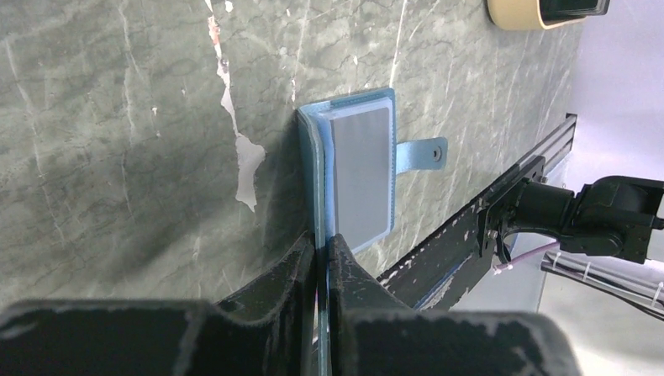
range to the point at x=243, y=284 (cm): 18.9
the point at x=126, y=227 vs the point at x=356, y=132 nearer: point at x=126, y=227
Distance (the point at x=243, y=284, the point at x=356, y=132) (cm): 10.3
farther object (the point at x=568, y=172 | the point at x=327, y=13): point at x=568, y=172
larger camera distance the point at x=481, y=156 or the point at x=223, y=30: point at x=481, y=156
